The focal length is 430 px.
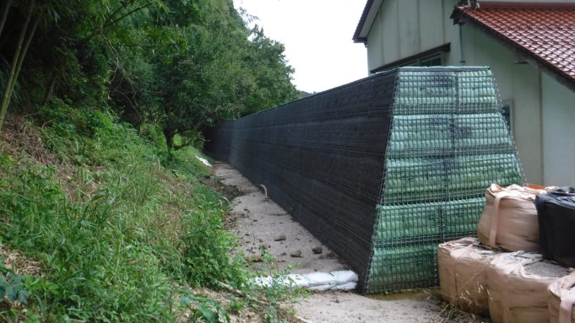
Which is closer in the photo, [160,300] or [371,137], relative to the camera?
[160,300]

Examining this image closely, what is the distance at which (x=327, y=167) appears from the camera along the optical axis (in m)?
6.14

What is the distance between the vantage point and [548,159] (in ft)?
23.0

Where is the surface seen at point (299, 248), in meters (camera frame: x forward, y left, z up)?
(5.75, -0.15, -1.16)

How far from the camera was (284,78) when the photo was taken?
31.9 metres

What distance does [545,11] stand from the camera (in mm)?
8629

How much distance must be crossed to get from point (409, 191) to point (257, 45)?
1175 inches

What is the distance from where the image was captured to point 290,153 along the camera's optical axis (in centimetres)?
851

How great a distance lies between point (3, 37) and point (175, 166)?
19.1 feet

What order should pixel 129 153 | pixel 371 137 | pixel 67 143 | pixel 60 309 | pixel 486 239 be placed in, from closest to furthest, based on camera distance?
pixel 60 309 < pixel 486 239 < pixel 371 137 < pixel 67 143 < pixel 129 153

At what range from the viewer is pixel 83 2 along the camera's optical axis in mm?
4458

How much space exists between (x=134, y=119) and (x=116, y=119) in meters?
2.50

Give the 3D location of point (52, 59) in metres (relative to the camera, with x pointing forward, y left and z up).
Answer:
(5.99, 3.36, 1.46)

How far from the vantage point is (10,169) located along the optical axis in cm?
379

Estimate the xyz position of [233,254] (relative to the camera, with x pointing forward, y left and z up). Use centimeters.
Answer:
(485, 61, -105)

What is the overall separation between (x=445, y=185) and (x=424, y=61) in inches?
254

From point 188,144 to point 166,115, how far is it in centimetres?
107

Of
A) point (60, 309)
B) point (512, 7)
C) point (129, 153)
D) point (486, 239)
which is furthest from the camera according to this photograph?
point (512, 7)

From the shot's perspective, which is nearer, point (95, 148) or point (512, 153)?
point (512, 153)

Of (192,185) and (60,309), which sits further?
(192,185)

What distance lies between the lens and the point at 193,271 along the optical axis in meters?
3.67

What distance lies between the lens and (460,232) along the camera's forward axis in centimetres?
459

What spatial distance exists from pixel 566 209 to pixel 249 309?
8.25 ft
